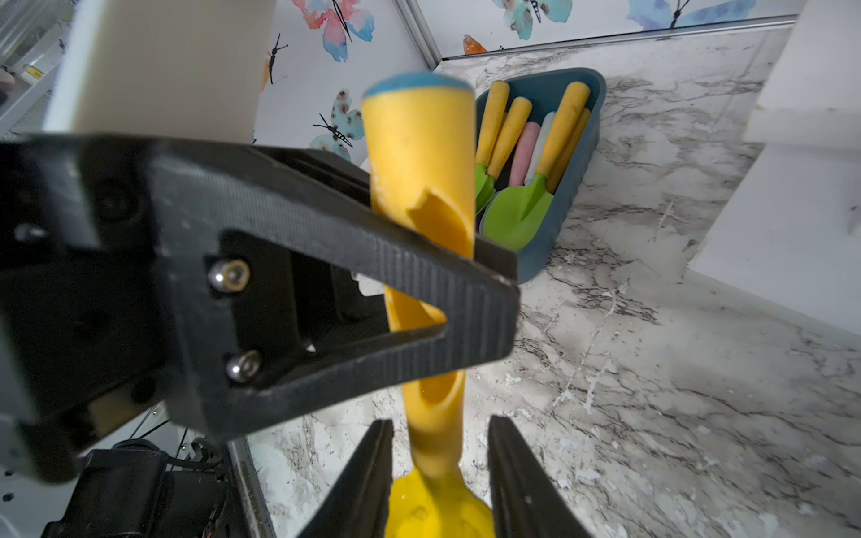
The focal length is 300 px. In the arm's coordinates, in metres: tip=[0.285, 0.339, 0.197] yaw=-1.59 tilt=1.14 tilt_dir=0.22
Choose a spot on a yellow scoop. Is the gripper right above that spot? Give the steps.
Yellow scoop: pixel (408, 174)
Spot straight below the gripper: (434, 439)
Offset right in the image ≈ 0.027 m, after correcting for the viewing angle (in raw pixels, the point is left of the landing spot)
Offset up in the image ≈ 0.035 m
Image right, in the arm's axes = (cos(yaw), sin(yaw)) = (cos(-1.59), sin(-1.59)) = (-0.019, -1.000)
Image up, in the arm's axes = (-sin(yaw), cos(yaw)) = (1.000, -0.019)
Move = offset right * image right + offset up * image up = 0.027 * (-0.019, -1.000) + 0.035 * (1.000, -0.019) = (0.034, -0.028) m
New position = tip + move = (0.285, 0.339) + (0.034, -0.028) = (0.319, 0.311) m
Length of the move = sqrt(0.034^2 + (-0.028)^2) = 0.044 m
Lined up (within 0.02 m)? 0.044 >= 0.02, so no
